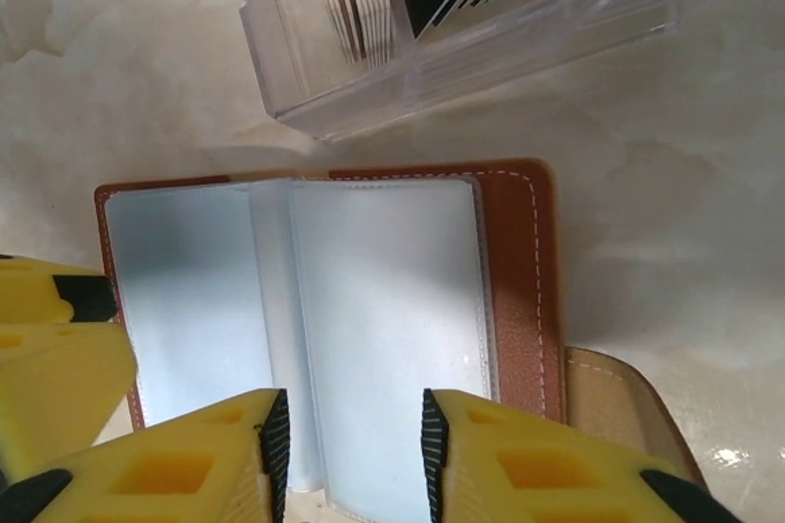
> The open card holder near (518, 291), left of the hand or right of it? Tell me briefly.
The open card holder near (518, 291)? right.
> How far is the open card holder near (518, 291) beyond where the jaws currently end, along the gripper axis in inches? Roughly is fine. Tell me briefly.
It's 1 inch.
